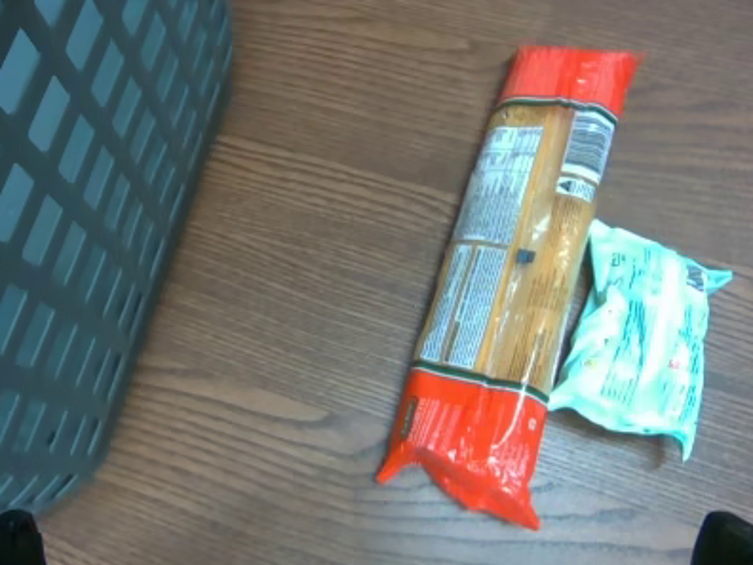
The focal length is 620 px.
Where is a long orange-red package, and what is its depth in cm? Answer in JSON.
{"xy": [478, 387], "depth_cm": 33.2}
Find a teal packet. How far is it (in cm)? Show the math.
Pixel: (630, 383)
Edge pixels: (579, 326), (703, 355)
Apparent size = √((703 − 579)² + (355 − 326)²) = 127 px
Actual size ≈ 6.6 cm
Depth = focal length × actual size ÷ apparent size = 620 × 6.6 ÷ 127 = 32.2 cm
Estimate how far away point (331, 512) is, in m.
0.354
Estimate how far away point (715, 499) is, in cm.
34.3
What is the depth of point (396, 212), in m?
0.403
